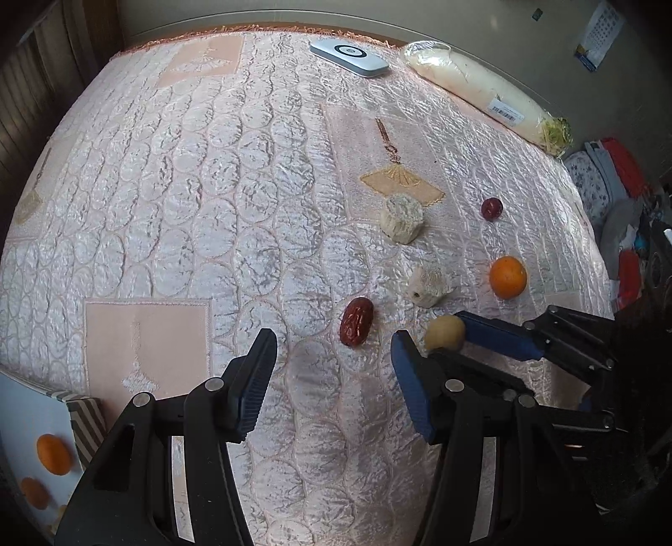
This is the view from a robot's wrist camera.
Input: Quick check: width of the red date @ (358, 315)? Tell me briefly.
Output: It's about 1.6cm across.
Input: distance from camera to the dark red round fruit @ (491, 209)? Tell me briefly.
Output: The dark red round fruit @ (491, 209) sits about 19.6cm away.
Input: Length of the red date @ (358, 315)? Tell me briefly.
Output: Somewhere around 2.8cm.
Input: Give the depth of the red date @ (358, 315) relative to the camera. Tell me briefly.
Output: Roughly 14.0cm.
